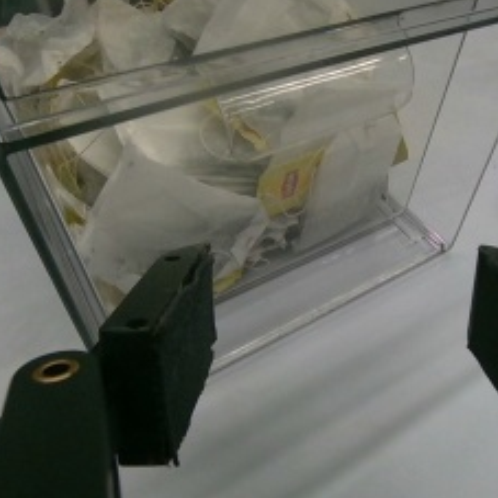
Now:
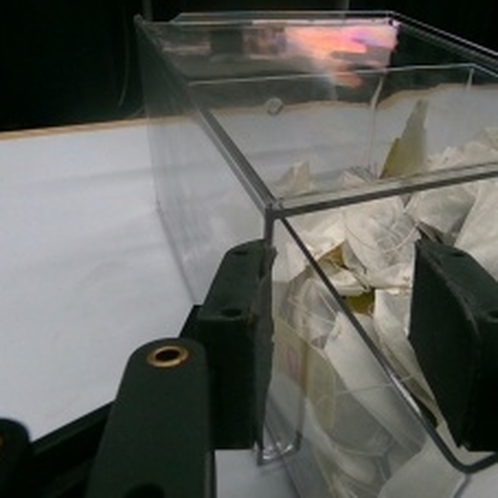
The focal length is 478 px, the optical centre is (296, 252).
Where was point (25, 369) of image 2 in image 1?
out of view
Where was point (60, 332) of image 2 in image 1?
out of view
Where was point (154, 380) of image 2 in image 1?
on the gripper
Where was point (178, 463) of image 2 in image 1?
on the gripper
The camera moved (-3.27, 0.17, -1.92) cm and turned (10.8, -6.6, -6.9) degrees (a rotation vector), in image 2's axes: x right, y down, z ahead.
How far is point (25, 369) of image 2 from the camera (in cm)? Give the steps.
In image 1: out of view, so can't triangulate
Depth by eye ≈ 19.8 cm
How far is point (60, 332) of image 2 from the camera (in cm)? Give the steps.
In image 1: out of view, so can't triangulate
Depth by eye ≈ 21.5 cm
